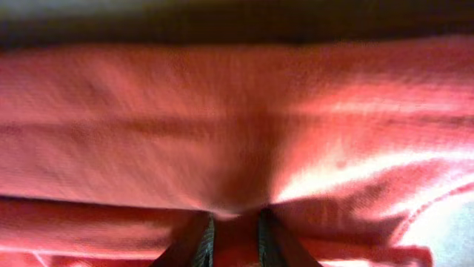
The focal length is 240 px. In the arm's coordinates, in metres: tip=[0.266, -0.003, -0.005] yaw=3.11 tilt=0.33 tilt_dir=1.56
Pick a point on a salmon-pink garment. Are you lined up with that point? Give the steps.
Salmon-pink garment: pixel (155, 133)
Where the gripper would land: (234, 219)
Offset right in the picture ≈ -0.025 m
Offset up in the picture ≈ 0.038 m
Picture right, in the arm's axes = (cos(yaw), sin(yaw)) = (cos(3.11), sin(3.11)) = (-1.000, 0.032)
Picture up, in the arm's axes = (-sin(yaw), cos(yaw)) = (-0.032, -1.000)
Move = offset right × picture right + offset up × picture up = -0.025 × (-1.000, 0.032) + 0.038 × (-0.032, -1.000) = (0.024, -0.039) m
Target = tip + move = (0.266, -0.003) + (0.024, -0.039) = (0.290, -0.042) m
Distance to move = √(0.024² + (-0.039)²) = 0.046 m
Lined up (within 0.02 m)? 0.046 ≥ 0.02, so no
